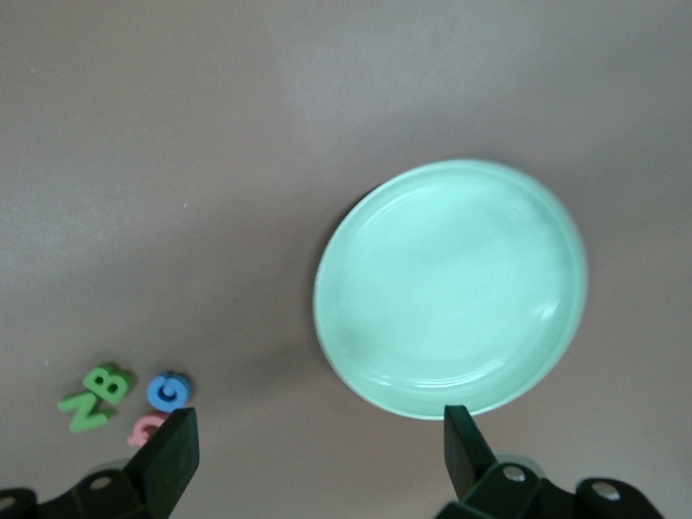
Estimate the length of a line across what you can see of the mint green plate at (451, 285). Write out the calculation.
True size ≈ 20.1 cm
Edges: (314, 290), (587, 290)
Size in pixels = 587 - 314 = 273 px
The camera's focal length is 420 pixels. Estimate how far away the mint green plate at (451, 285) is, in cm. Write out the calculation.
Distance from the camera = focal length · true size / size in pixels = 420 · 20.1 / 273 = 30.9 cm
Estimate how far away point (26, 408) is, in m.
0.34
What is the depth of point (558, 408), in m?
0.36
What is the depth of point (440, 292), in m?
0.33
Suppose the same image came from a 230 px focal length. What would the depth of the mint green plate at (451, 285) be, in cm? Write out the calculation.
Distance from the camera = focal length · true size / size in pixels = 230 · 20.1 / 273 = 16.9 cm
